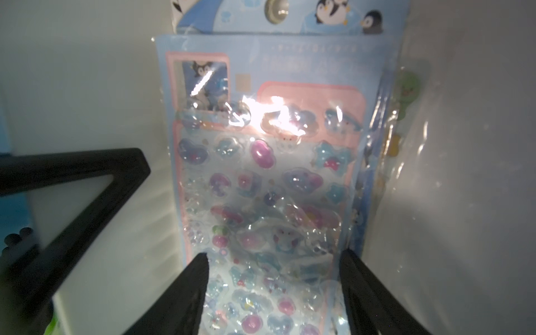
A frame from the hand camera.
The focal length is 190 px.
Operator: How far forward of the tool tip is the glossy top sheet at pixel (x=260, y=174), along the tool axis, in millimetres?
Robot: I'd say 23 millimetres.
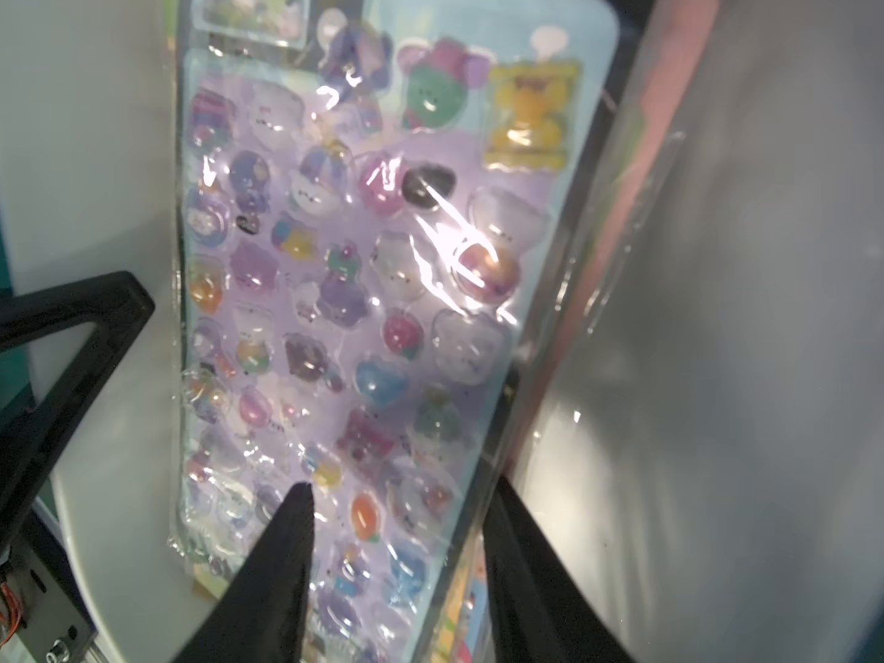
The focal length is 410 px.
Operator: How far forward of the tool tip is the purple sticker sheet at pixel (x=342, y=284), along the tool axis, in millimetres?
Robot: I'd say 28 millimetres.
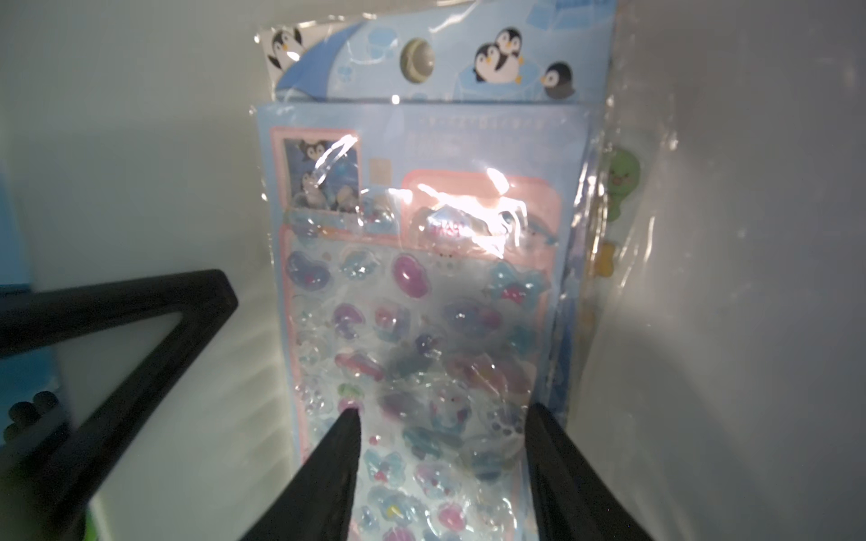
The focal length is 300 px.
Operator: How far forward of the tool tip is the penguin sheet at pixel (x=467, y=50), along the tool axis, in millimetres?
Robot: I'd say 25 millimetres.
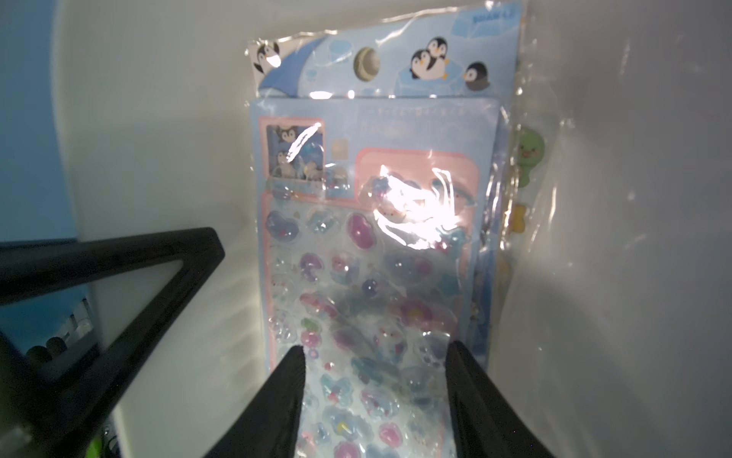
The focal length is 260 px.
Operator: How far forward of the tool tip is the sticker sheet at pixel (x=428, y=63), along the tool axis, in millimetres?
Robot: I'd say 26 millimetres.
